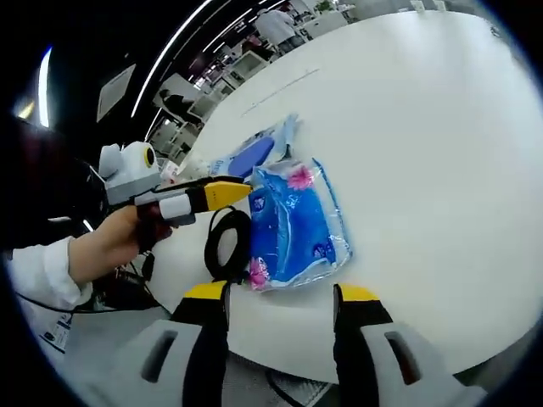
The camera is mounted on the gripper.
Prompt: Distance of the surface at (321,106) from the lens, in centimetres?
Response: 26 centimetres

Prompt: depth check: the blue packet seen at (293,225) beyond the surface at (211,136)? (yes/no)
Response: No

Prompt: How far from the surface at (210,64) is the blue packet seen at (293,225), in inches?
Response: 154 inches

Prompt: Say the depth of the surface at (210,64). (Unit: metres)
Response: 2.49 metres

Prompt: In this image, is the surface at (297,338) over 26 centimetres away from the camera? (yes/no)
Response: No

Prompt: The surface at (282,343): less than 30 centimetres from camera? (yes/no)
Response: Yes

